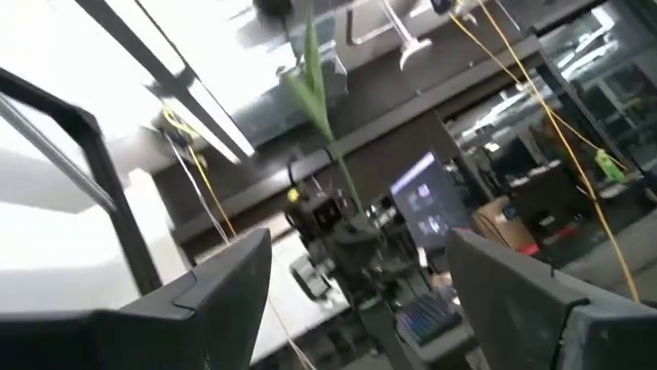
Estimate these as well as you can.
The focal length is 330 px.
Subtracting the depth of point x=21, y=25 from that of point x=9, y=302 gives 0.34m.
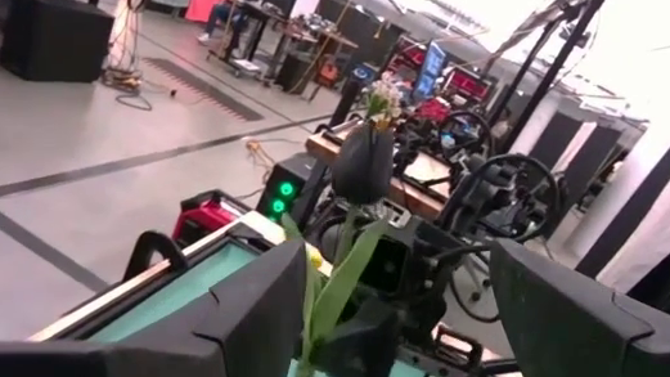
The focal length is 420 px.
Subtracting the depth of point x=37, y=257 from that of point x=579, y=187 gives 3.10m.
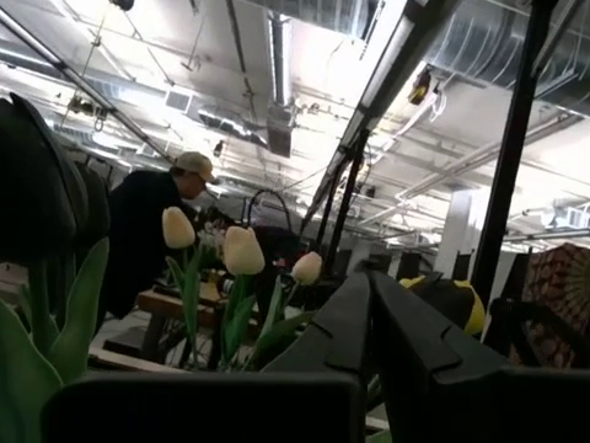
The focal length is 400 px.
Subtracting the depth of point x=434, y=175 from that of point x=239, y=176 gives 0.80m.
